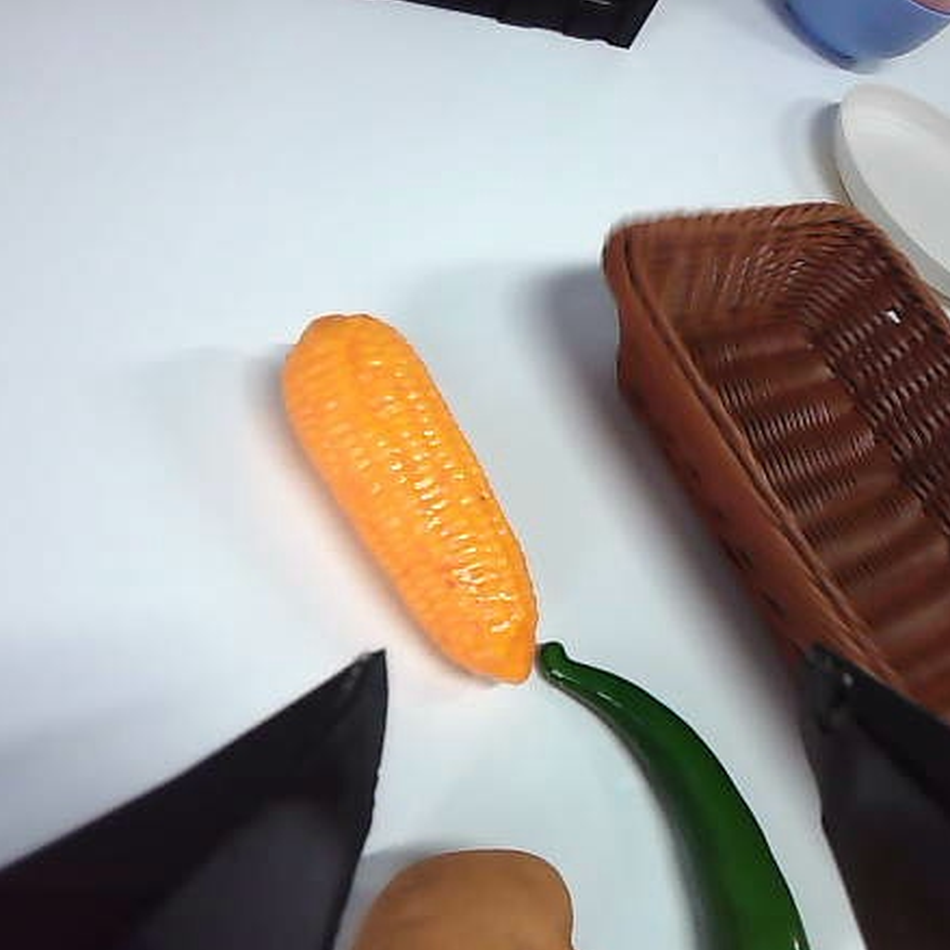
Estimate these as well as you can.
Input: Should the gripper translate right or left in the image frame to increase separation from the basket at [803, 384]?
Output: left
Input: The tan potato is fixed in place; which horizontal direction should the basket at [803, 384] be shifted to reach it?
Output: left
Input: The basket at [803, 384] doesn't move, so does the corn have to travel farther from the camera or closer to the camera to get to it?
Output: farther
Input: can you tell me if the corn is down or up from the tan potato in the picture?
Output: up
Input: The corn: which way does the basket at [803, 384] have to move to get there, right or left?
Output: left
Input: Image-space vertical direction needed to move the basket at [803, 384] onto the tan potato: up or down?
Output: down
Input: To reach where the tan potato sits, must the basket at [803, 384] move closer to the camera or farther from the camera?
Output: closer
